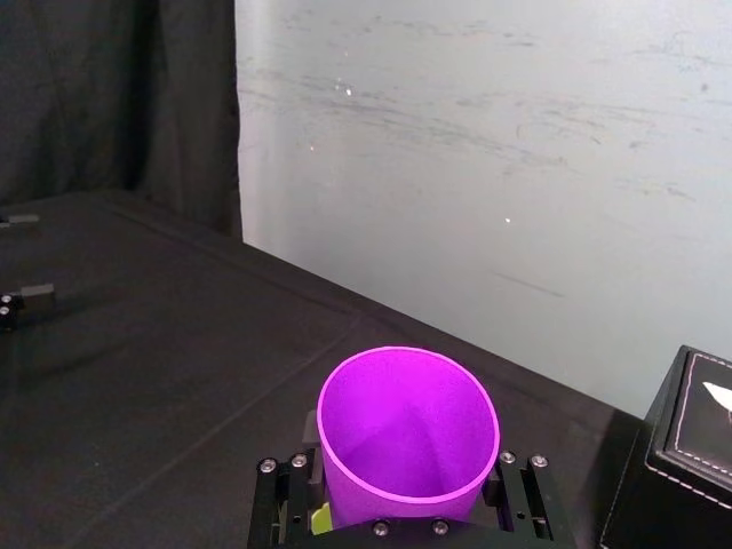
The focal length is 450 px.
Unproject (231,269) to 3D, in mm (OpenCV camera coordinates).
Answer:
(-174, -16, 565)

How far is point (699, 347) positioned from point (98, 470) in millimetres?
659

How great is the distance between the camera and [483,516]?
27.9 centimetres

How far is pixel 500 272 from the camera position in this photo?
0.701 meters

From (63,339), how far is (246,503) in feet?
0.865

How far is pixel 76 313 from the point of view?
46.0 cm

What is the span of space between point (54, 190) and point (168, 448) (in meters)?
0.607

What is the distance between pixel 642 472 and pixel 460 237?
0.513 metres

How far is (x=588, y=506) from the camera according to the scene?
0.308 metres

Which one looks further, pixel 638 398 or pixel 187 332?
pixel 638 398

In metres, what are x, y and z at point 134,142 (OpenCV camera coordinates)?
(-0.418, -0.247, 0.792)

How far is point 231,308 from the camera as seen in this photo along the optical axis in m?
0.491

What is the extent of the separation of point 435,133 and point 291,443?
51.9cm

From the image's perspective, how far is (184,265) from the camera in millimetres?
562

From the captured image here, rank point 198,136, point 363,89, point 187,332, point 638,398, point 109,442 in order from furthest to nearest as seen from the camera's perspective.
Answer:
point 198,136, point 363,89, point 638,398, point 187,332, point 109,442

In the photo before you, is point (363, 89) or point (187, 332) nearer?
point (187, 332)

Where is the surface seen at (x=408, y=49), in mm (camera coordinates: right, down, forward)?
(57, -347, 669)

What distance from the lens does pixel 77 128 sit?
0.708m

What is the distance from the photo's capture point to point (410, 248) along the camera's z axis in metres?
0.792

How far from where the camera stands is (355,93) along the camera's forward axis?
752 mm

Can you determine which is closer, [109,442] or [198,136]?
[109,442]

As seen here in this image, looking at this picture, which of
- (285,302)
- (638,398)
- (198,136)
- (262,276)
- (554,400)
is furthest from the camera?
(198,136)

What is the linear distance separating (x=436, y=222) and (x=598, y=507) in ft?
1.650
